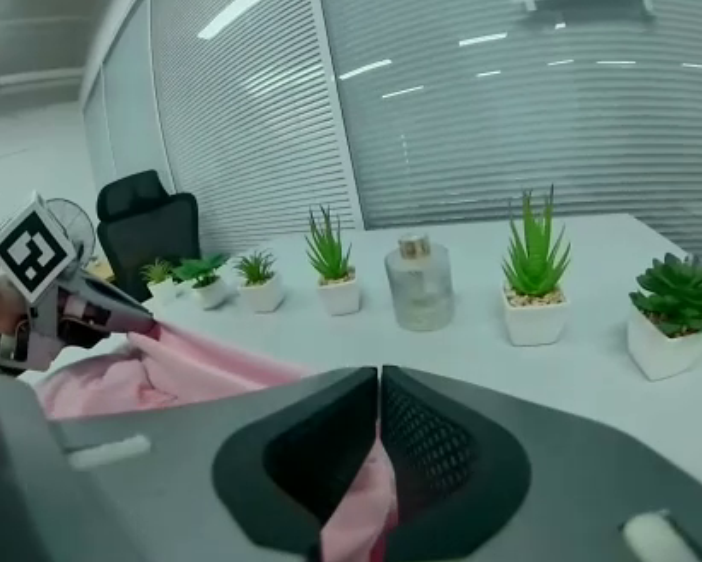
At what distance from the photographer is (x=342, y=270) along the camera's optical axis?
316mm

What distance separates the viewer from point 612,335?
162mm

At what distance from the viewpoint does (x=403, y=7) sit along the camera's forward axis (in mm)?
422

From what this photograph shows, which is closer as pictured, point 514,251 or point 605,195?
point 514,251

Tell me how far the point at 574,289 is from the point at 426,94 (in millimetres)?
557

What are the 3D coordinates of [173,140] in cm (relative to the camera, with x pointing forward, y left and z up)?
(108.3, 93.2, 67.5)

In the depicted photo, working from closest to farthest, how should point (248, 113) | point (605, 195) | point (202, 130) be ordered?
point (605, 195)
point (248, 113)
point (202, 130)

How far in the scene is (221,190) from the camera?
103.7 centimetres

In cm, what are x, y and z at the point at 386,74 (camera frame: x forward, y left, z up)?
(53.2, -8.1, 53.0)

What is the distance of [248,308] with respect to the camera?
0.410m

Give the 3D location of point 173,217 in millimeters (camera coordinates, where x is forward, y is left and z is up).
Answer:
(1054, 818, 263)

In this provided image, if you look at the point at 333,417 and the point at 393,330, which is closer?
the point at 333,417

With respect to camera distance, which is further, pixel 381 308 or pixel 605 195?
pixel 605 195

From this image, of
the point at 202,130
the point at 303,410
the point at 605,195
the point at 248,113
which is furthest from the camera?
the point at 202,130

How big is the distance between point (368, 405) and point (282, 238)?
2.638 ft

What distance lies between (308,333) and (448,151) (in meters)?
0.541

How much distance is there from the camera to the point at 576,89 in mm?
343

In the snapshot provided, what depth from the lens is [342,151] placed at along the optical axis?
2.224 feet

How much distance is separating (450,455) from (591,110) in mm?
711

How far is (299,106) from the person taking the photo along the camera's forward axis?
68.2 centimetres

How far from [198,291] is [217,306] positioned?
43 mm

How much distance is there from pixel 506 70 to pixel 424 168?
31.5 cm

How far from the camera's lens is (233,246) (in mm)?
1159
